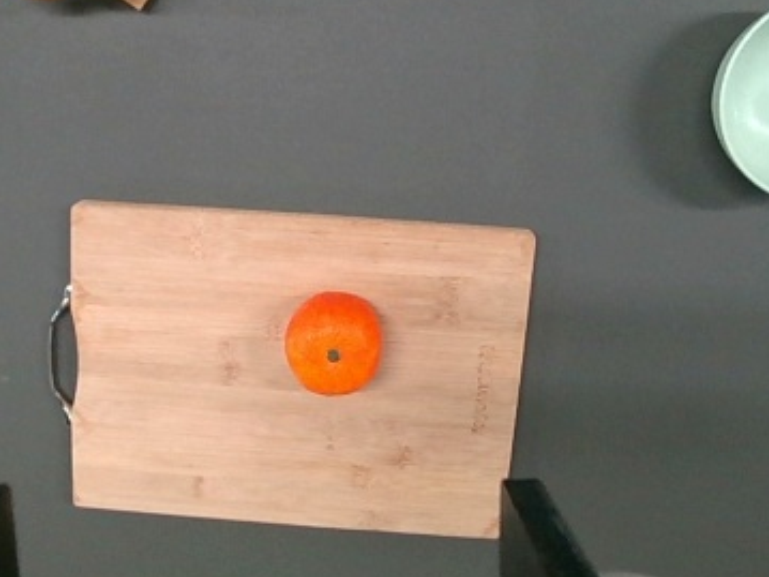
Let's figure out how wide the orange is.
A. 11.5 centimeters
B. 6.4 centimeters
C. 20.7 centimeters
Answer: B.
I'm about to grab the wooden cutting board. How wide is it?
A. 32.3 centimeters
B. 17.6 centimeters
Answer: A.
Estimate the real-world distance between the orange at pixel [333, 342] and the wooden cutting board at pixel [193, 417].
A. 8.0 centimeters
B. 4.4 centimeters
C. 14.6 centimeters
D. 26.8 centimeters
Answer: C.
